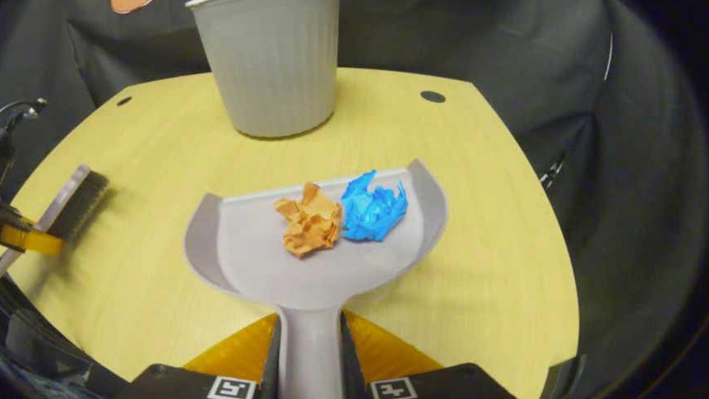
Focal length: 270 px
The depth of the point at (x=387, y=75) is 23.6 inches.
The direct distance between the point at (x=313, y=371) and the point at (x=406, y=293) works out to 6.6 inches.
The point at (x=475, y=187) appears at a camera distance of 14.2 inches.
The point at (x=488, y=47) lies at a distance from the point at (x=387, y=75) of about 10.9 inches.
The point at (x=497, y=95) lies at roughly 24.0 inches from the camera.
